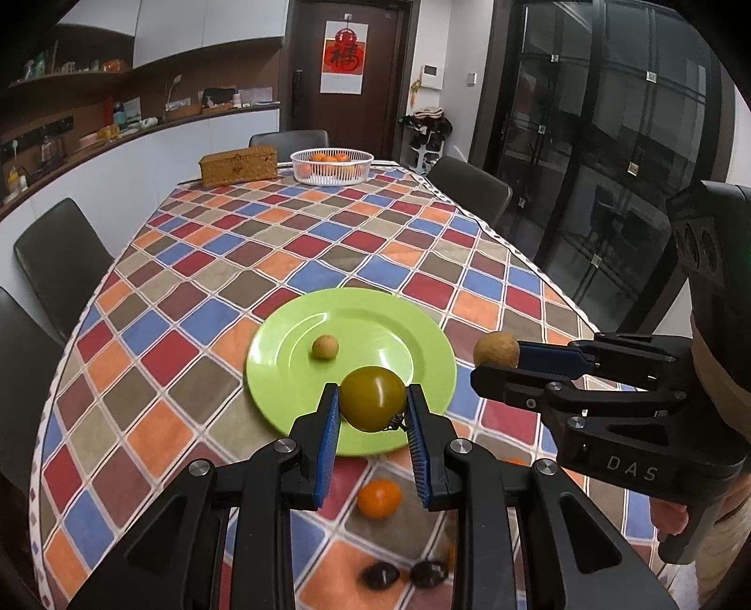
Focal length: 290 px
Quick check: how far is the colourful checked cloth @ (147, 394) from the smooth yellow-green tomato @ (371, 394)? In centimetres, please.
29.3 cm
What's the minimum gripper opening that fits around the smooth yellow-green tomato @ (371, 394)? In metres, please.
0.027 m
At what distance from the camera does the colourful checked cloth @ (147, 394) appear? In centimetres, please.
24.3 cm
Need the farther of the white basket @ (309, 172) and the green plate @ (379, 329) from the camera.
the white basket
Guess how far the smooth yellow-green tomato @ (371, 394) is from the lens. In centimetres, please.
10.6 cm
